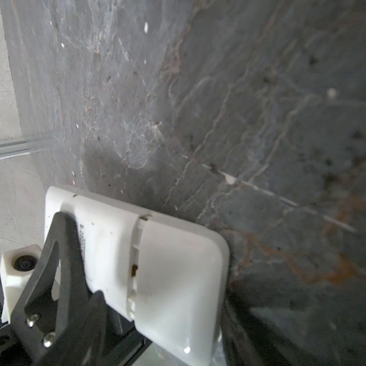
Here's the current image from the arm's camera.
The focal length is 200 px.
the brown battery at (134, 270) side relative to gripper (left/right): left
